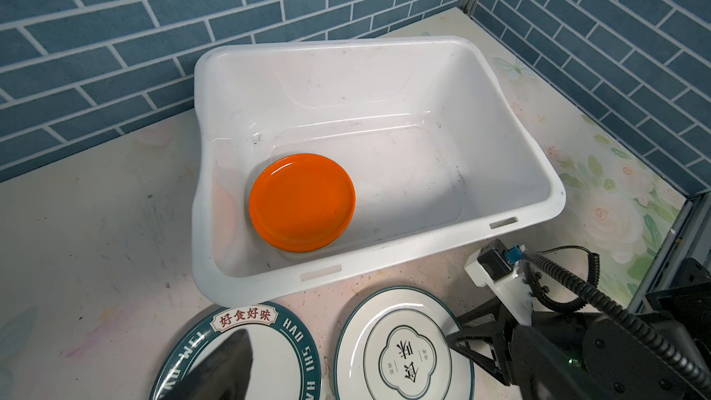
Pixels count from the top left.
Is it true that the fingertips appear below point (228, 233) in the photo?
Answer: yes
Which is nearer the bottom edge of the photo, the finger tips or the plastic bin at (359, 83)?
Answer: the finger tips
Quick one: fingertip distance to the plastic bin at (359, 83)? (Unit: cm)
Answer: 43
